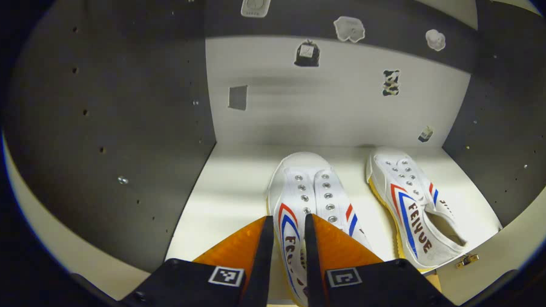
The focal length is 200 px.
Input: how far between the spot at pixel (394, 57) and the white canvas-like cloth shoe @ (305, 203)
Reply in plain English. Write 'NOT_FOUND' for anything that's not in the picture.
Output: The 3D distance between the spot at pixel (394, 57) and the white canvas-like cloth shoe @ (305, 203) comes to 11.1 inches.
Input: Report the depth value at the spot at pixel (301, 175). Reply in plain English.
Output: The estimated depth of the spot at pixel (301, 175) from the camera is 9.1 inches.
Input: For the log: distance between the spot at pixel (198, 251) and the spot at pixel (149, 213)? Reply in plain English.
Output: Between the spot at pixel (198, 251) and the spot at pixel (149, 213), the distance is 2.9 inches.
